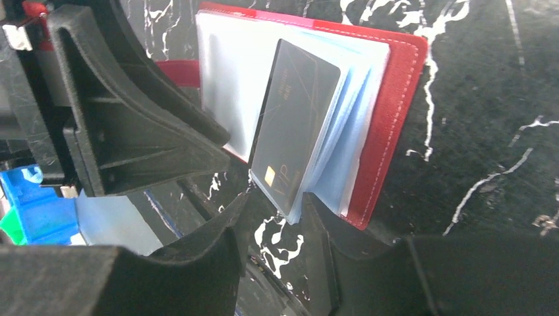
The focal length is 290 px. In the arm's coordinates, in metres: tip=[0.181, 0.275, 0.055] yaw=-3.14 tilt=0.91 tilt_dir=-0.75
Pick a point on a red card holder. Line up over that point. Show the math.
Red card holder: at (408, 45)
Where the gripper would land: (293, 189)
Error right in the image: about 0.045 m
Error up in the image: about 0.074 m
Image right, in the arm's axes = (cos(yaw), sin(yaw)) = (cos(-3.14), sin(-3.14)) = (-1.000, -0.002)
Image up, in the arm's axes = (-sin(yaw), cos(yaw)) = (0.002, -1.000)
Move = error right * image right + error up * image up = 0.045 * (-1.000, -0.002) + 0.074 * (0.002, -1.000) = (-0.045, -0.074) m
Goal = tip + move = (0.181, 0.275) + (-0.045, -0.074) = (0.136, 0.201) m
Length of the move = sqrt((-0.045)^2 + (-0.074)^2) = 0.087 m
Lined up before moving (within 0.02 m)? 0.087 >= 0.02, so no
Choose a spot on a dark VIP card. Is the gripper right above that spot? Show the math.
Dark VIP card: at (303, 76)
Where the gripper would land: (293, 189)
Error right in the image: about 0.000 m
Error up in the image: about 0.061 m
Image right, in the arm's axes = (cos(yaw), sin(yaw)) = (cos(-3.14), sin(-3.14)) = (-1.000, -0.002)
Image up, in the arm's axes = (-sin(yaw), cos(yaw)) = (0.002, -1.000)
Move = error right * image right + error up * image up = 0.000 * (-1.000, -0.002) + 0.061 * (0.002, -1.000) = (0.000, -0.061) m
Goal = tip + move = (0.181, 0.275) + (0.000, -0.061) = (0.181, 0.214) m
Length of the move = sqrt(0.000^2 + (-0.061)^2) = 0.061 m
Lined up (within 0.02 m)? 0.061 >= 0.02, so no
